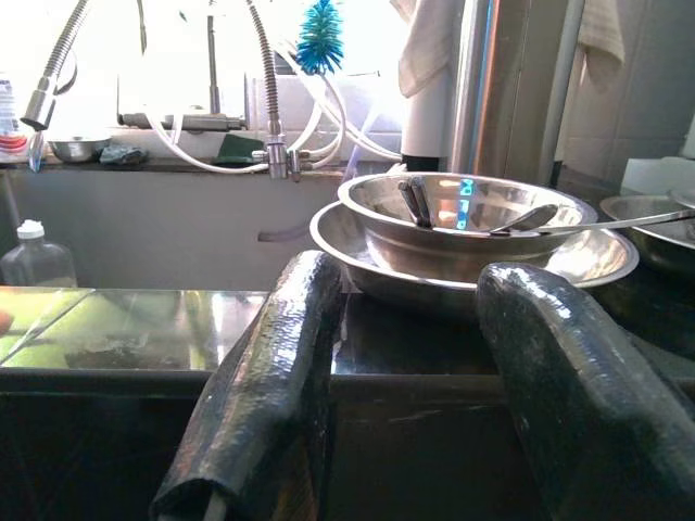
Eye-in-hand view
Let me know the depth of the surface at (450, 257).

20.2 cm

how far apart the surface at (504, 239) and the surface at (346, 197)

8.8 cm

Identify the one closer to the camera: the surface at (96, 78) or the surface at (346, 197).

the surface at (346, 197)

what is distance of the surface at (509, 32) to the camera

35.8 cm

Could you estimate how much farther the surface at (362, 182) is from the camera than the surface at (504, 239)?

7.3 cm

